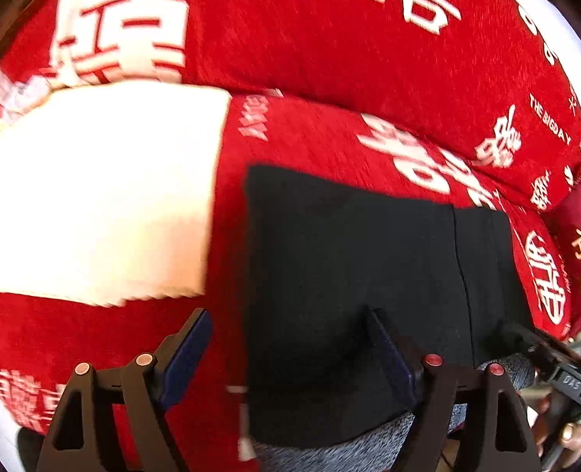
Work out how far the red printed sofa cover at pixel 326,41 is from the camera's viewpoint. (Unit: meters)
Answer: 0.262
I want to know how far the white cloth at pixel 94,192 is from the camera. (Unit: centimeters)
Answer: 18.2
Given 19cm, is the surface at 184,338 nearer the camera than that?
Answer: yes
